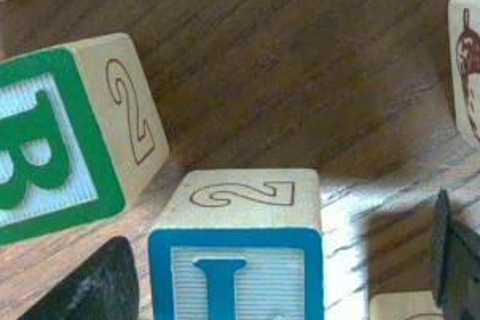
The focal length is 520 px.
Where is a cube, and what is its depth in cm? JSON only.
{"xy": [43, 124], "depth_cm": 8.4}
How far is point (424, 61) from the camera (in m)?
0.11
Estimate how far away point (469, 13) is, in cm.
9.3
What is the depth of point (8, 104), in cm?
8.4
